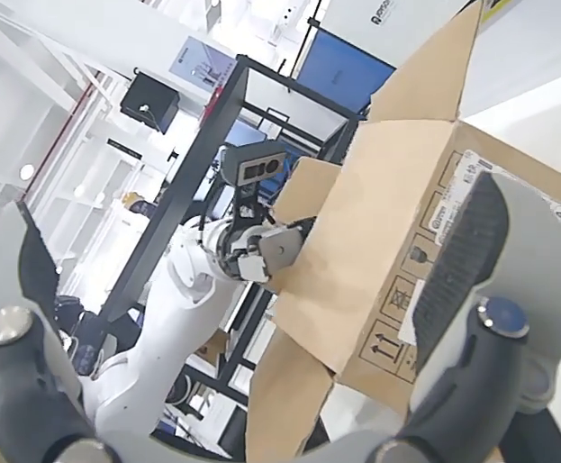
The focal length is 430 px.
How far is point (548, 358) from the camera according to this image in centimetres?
8.2

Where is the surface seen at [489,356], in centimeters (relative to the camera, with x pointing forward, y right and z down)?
(7.3, 3.3, 2.0)

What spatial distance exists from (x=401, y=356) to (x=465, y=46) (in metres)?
0.27

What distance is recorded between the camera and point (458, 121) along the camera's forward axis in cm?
36.1

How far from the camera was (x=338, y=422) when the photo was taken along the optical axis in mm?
714

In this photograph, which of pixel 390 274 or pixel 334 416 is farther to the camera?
pixel 334 416

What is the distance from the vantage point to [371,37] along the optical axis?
3502 millimetres

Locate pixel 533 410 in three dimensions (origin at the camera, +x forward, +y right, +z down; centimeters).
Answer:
(8.4, 4.5, 3.2)

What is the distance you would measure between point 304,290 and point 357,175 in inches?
5.14

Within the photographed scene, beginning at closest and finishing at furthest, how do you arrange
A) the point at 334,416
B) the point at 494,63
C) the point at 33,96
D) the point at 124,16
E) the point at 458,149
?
the point at 458,149 → the point at 334,416 → the point at 494,63 → the point at 124,16 → the point at 33,96

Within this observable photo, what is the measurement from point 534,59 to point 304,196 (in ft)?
5.87

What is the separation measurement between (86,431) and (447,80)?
1.309ft

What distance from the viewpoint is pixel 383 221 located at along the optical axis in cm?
39.4

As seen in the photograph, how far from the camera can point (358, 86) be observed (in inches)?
159.67

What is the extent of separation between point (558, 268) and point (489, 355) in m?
0.02

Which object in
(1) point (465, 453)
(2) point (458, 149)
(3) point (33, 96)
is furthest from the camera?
(3) point (33, 96)

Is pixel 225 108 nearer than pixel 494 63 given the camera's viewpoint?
Yes

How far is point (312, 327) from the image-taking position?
0.43 metres

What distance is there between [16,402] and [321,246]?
40.5 cm

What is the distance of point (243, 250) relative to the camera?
1.570 feet

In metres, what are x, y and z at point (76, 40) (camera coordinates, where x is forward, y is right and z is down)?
(4.055, -2.062, -1.865)

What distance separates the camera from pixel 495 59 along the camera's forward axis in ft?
7.47

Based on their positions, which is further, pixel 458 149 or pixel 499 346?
pixel 458 149
